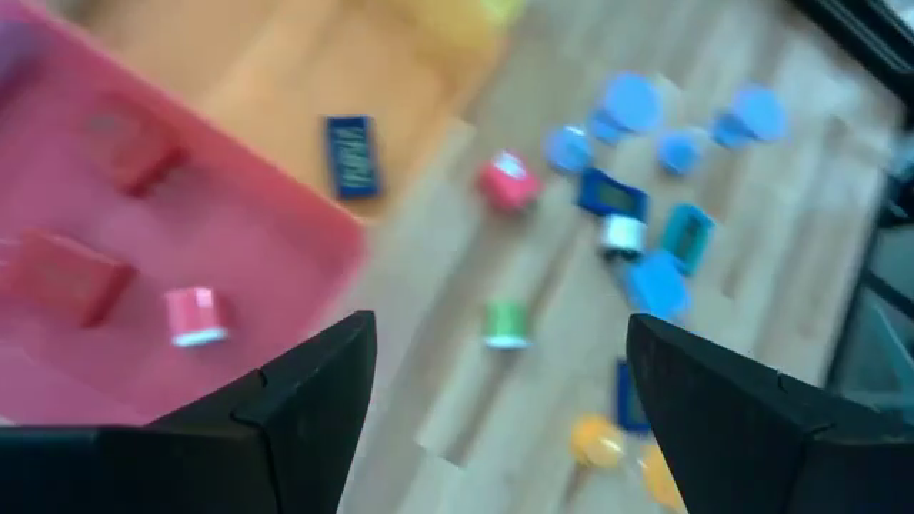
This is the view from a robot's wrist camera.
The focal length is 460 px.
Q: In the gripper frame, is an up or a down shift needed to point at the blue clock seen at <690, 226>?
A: down
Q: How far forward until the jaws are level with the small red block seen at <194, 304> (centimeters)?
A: 17.4 centimeters
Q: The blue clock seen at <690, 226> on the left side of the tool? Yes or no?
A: no
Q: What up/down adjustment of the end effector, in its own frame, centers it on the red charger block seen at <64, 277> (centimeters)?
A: down by 4.9 centimeters
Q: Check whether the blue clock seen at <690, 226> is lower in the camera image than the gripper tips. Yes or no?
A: no
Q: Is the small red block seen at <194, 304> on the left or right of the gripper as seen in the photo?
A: left
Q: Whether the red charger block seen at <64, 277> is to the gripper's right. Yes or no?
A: no
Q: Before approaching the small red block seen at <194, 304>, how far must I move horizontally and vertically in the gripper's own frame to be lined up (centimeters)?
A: left by 18.3 centimeters / down by 7.3 centimeters
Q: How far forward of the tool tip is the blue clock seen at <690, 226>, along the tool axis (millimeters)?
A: 332 millimeters
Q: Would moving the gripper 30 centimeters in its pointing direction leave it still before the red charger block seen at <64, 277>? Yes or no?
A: no
